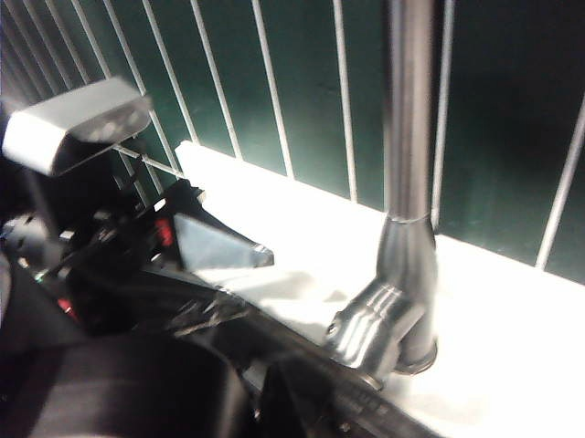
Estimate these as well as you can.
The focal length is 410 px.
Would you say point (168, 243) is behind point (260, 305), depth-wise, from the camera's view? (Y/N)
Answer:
N
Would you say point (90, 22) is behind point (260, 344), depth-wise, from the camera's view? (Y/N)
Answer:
Y
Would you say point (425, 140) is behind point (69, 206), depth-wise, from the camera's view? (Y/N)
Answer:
N
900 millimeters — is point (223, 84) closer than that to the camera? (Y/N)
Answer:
Y
